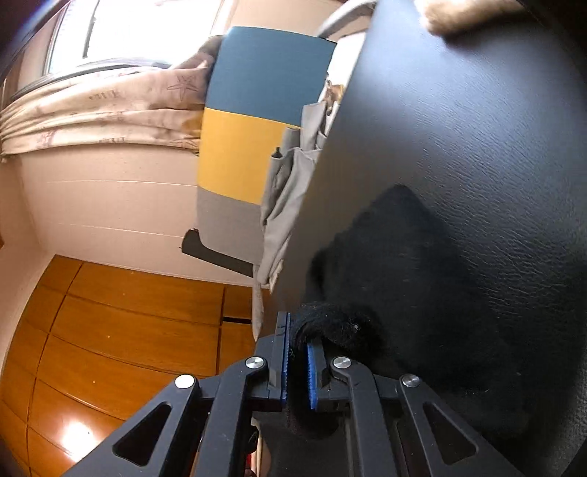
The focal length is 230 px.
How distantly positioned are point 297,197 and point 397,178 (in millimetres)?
550

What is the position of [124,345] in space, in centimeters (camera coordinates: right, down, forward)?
(-107.6, 56.6, 106.4)

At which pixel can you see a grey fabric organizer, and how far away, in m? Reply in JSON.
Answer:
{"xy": [289, 190], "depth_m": 0.756}

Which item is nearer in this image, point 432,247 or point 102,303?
point 432,247

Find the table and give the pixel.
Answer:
[477, 109]

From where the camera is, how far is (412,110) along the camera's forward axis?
0.130 metres

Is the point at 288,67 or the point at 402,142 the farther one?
the point at 288,67

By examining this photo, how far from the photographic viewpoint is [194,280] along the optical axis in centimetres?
162.4

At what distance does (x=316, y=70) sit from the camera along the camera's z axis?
1.913 feet

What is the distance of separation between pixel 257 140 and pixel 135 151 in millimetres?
767

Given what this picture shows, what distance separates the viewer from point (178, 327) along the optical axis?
130.6 cm

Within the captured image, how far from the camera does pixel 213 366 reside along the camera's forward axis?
3.904ft

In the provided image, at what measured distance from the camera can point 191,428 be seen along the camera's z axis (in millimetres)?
50

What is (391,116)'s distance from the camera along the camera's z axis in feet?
0.520

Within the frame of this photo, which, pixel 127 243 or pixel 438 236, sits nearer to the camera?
pixel 438 236

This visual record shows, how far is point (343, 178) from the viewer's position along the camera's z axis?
9.71 inches

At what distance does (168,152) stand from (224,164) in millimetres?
442

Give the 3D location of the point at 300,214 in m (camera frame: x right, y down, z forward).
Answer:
(0.014, -0.077, 0.405)

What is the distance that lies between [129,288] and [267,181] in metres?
1.380
